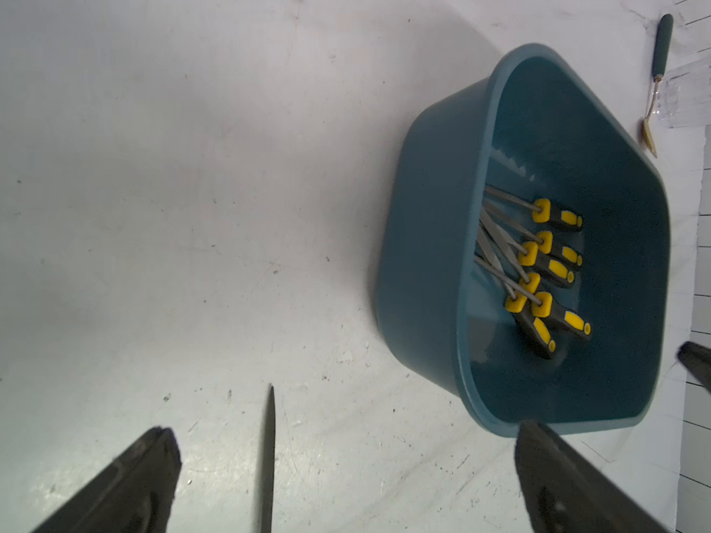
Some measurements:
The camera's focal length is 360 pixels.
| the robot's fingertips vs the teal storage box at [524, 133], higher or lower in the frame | lower |
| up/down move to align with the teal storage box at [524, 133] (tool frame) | 39mm up |
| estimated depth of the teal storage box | 225mm |
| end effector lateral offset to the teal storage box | 118mm right |
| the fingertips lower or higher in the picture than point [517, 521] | higher |
